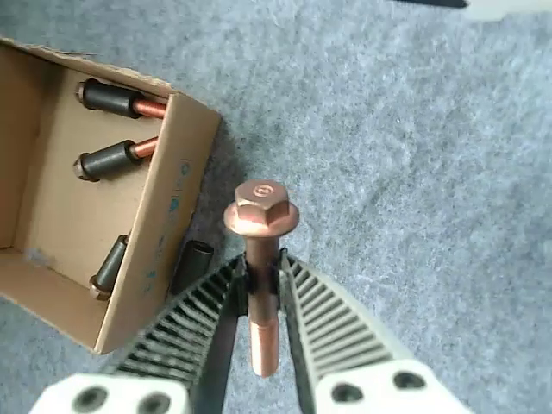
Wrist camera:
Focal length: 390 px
The scene depth at the spare sleeve at <191, 266> is 238 mm.
The copper bolt at <260, 216> has a depth from the camera of 105 mm.
From the look of it, the point at <65, 230> is 288 mm from the camera.
Comparing the point at <333, 304> with the point at <341, 221>, the nearer to the camera is the point at <333, 304>.
The point at <229, 178> has a depth from the camera of 245 mm.
